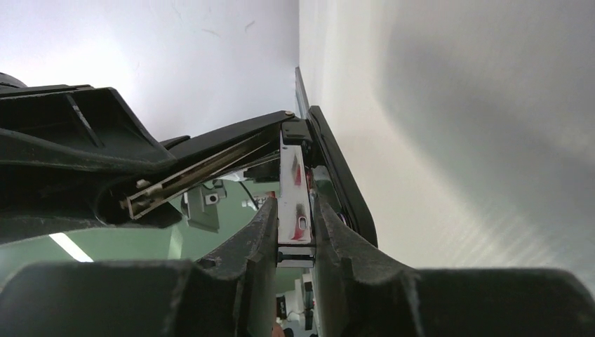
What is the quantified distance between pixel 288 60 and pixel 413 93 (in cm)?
68.2

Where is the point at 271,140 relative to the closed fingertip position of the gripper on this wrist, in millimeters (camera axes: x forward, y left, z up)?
(70, 19, 38)

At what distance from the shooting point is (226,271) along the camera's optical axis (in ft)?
0.21

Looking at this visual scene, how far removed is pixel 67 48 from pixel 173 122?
0.30 m

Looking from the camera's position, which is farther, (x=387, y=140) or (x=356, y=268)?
(x=387, y=140)

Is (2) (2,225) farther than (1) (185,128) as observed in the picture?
No

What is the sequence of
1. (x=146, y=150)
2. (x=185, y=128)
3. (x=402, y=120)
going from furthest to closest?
(x=185, y=128) → (x=402, y=120) → (x=146, y=150)

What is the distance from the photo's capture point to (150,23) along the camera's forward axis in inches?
27.36

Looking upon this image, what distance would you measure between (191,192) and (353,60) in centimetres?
86.0

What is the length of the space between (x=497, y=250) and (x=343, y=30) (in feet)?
0.87

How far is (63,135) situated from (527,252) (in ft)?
0.71

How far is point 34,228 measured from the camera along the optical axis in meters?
0.16

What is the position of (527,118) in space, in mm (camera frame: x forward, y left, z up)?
(101, -77, 17)

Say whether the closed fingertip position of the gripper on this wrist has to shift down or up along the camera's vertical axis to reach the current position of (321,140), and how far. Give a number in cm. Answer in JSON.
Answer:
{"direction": "up", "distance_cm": 3.6}

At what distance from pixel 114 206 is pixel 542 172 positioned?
179 millimetres

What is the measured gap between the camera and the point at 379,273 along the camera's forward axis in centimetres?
6.3

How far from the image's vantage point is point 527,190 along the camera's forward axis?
0.10 metres

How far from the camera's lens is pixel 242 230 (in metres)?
0.10

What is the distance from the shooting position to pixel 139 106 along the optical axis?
0.84 metres

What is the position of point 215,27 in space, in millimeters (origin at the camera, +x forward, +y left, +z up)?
(721, 203, 341)

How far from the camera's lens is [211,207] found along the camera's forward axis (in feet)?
3.99

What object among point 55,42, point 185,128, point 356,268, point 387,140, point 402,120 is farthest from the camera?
point 185,128

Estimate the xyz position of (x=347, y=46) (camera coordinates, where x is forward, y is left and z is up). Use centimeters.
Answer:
(31.0, -4.9, 12.6)

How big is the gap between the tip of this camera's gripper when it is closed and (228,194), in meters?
1.09

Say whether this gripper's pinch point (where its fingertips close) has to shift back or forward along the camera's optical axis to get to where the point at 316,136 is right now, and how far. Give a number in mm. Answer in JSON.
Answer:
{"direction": "forward", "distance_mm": 53}

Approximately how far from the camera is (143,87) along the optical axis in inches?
31.80
